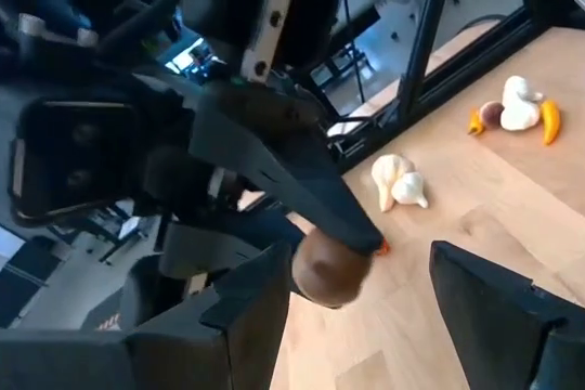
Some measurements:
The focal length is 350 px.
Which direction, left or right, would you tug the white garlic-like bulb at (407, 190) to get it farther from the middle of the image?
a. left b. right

b.

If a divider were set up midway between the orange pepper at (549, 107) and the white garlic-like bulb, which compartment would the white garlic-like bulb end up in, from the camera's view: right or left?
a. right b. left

b.

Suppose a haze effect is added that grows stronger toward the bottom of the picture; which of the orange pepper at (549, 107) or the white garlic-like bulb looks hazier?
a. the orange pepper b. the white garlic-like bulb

b.

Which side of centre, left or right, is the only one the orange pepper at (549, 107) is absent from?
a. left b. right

a.

